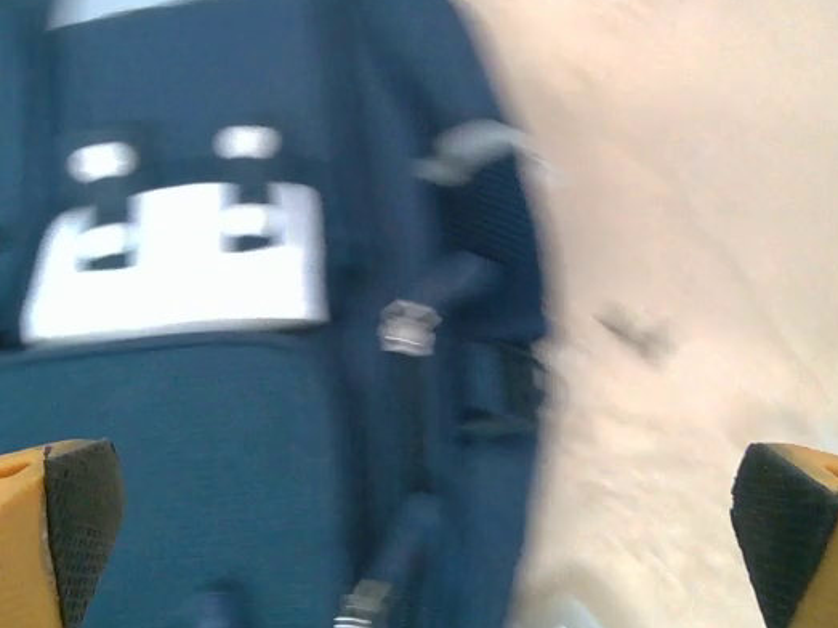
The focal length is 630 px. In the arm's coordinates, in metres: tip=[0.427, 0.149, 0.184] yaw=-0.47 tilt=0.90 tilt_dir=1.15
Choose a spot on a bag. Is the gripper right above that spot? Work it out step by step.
Bag: at (217, 346)
Going straight down, the gripper lands at: (450, 507)
Offset right in the picture: about -0.080 m
Offset up in the picture: about 0.051 m
Picture right, in the arm's axes = (cos(yaw), sin(yaw)) = (cos(-0.47), sin(-0.47)) = (0.892, -0.453)
Picture up, in the arm's axes = (-sin(yaw), cos(yaw)) = (0.453, 0.892)
Move = offset right * picture right + offset up * picture up = -0.080 * (0.892, -0.453) + 0.051 * (0.453, 0.892) = (-0.048, 0.082) m
New position = tip + move = (0.427, 0.149) + (-0.048, 0.082) = (0.379, 0.231) m
Length of the move = sqrt((-0.048)^2 + 0.082^2) = 0.095 m
Lined up (within 0.02 m)? 0.095 >= 0.02, so no
